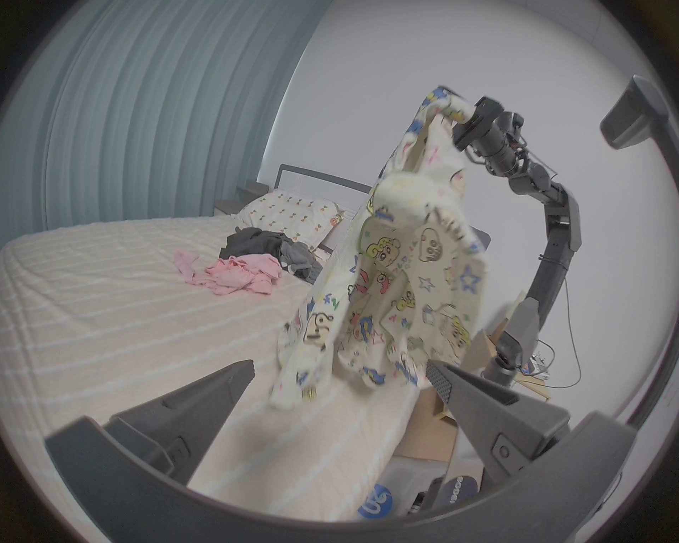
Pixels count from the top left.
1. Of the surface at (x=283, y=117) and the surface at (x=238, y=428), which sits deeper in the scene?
the surface at (x=283, y=117)
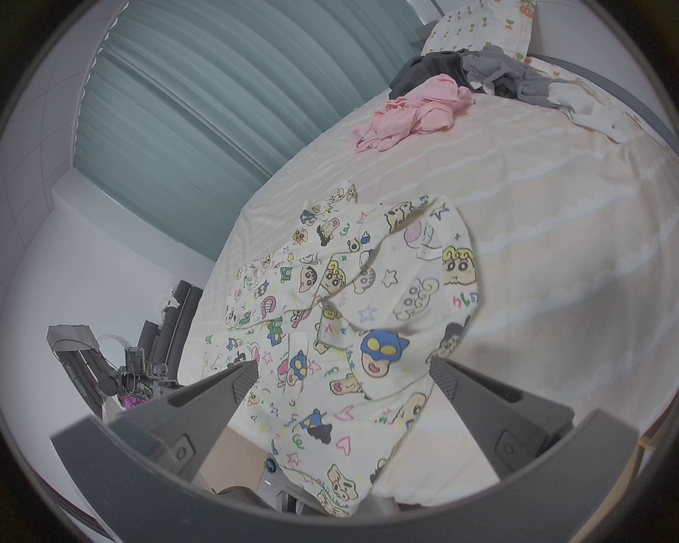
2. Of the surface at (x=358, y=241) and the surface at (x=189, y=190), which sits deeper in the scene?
the surface at (x=189, y=190)
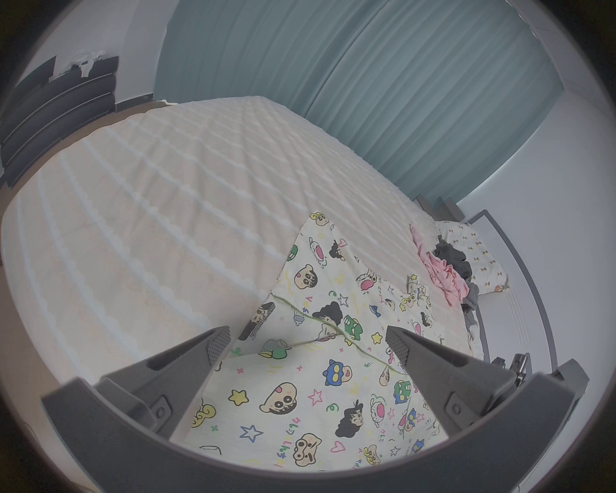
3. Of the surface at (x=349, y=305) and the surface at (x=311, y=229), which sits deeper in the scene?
the surface at (x=311, y=229)
